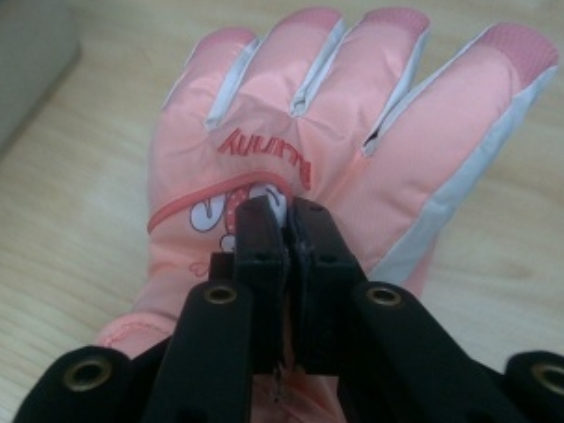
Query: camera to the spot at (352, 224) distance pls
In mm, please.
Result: ~136 mm
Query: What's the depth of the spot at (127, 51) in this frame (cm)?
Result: ~27.8 cm
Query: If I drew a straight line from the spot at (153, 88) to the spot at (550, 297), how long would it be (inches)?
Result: ~10.2 in
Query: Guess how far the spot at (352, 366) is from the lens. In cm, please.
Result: ~7.4 cm
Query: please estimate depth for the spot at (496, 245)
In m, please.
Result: ~0.230 m
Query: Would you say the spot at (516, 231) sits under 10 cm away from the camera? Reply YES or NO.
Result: NO
